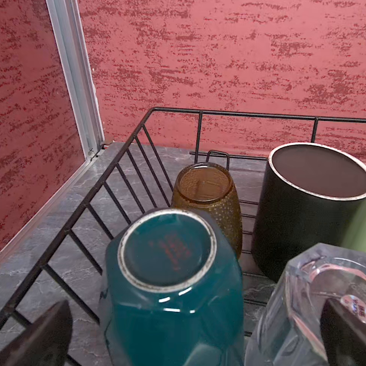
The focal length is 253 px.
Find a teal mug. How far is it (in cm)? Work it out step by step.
Position in the image: (169, 289)
Opposite edges: (99, 301), (243, 301)
Size in pixels = 243 - 99 = 144 px
Actual size ≈ 6.3 cm
Depth = focal length · actual size / size in pixels = 253 · 6.3 / 144 = 11.1 cm
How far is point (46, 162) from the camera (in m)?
0.421
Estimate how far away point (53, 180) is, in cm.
44.0
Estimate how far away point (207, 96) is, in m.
0.450
